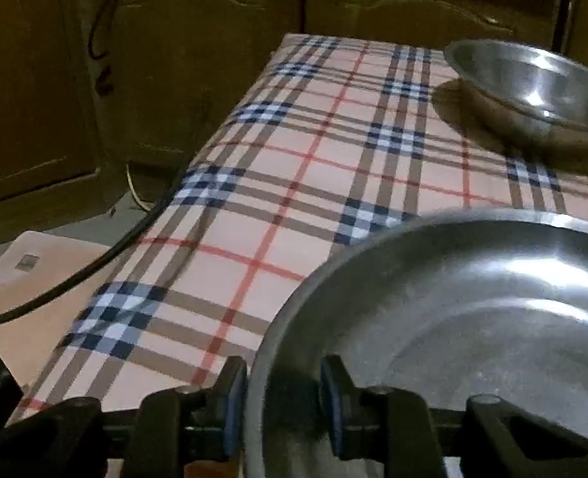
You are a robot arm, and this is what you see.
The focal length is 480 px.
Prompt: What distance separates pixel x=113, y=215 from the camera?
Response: Approx. 96.0 cm

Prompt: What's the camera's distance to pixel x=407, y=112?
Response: Approx. 35.6 cm

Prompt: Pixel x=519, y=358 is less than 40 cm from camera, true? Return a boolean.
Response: True

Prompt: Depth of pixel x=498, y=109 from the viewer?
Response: Approx. 30.2 cm

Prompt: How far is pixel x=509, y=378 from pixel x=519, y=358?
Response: Approx. 1.1 cm

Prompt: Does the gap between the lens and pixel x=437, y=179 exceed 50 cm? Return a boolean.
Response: False

